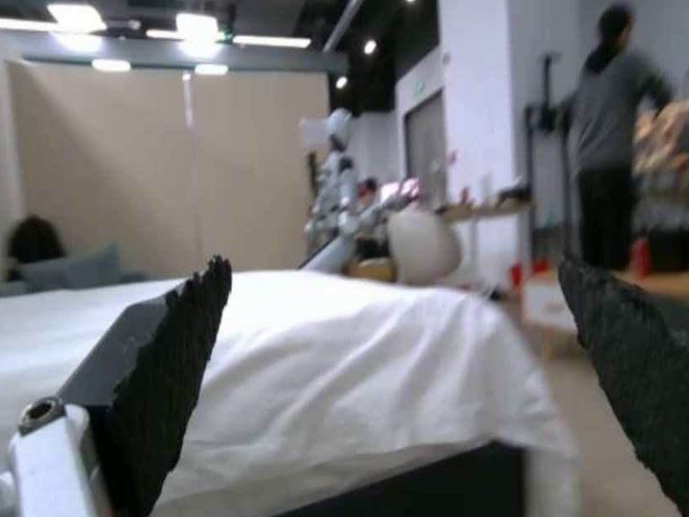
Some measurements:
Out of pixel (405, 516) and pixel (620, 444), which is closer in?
pixel (405, 516)

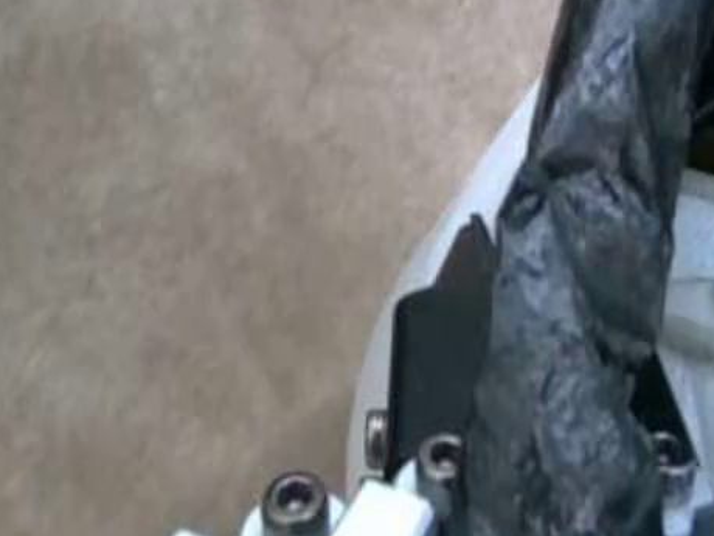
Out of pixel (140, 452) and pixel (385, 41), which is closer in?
pixel (140, 452)

